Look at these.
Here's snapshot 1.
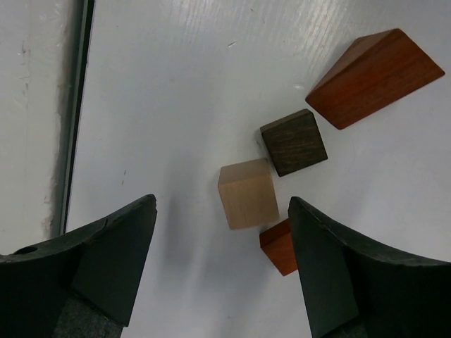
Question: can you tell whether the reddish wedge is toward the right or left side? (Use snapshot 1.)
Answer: Right

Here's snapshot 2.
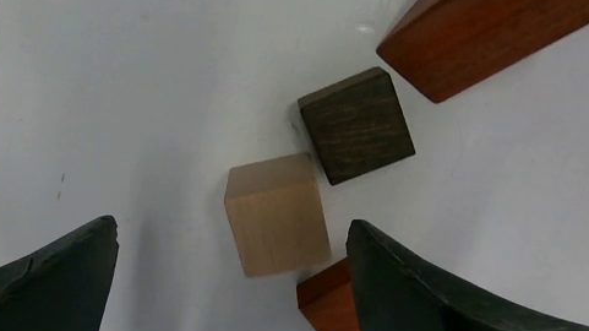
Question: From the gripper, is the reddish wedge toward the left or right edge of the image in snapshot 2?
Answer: Right

